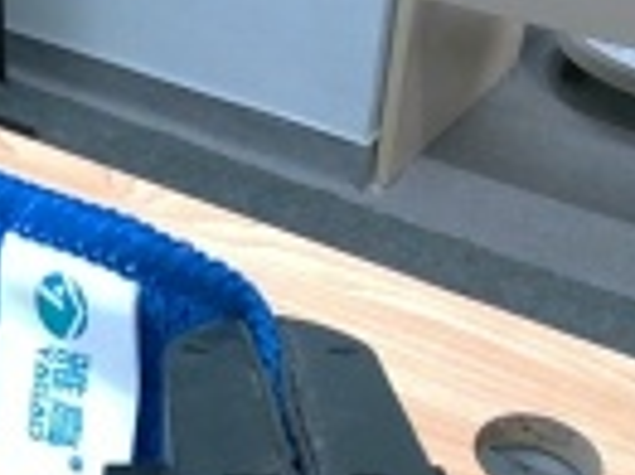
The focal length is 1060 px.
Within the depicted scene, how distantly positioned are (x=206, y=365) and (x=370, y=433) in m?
0.020

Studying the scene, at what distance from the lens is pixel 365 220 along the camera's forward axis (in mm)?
1659

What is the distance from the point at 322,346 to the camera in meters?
0.107

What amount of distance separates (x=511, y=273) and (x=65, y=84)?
90.8 centimetres

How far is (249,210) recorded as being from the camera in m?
1.660

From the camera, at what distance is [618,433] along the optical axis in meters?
0.445

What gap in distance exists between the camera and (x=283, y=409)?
0.095 meters

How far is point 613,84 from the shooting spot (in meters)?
2.114

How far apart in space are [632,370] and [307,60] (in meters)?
1.302

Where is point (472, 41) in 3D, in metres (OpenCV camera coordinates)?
(0.253, -0.327, 1.879)

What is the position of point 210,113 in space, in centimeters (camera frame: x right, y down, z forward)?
(-18.9, -21.1, 184.3)

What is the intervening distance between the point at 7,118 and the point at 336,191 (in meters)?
0.613

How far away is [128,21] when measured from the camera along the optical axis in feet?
6.129

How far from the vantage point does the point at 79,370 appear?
14.2cm

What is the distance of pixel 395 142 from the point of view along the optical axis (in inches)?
68.30

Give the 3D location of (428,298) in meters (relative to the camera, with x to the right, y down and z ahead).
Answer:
(0.051, 0.030, 0.512)

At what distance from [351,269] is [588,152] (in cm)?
144.3

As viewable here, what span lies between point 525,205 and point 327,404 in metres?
1.669
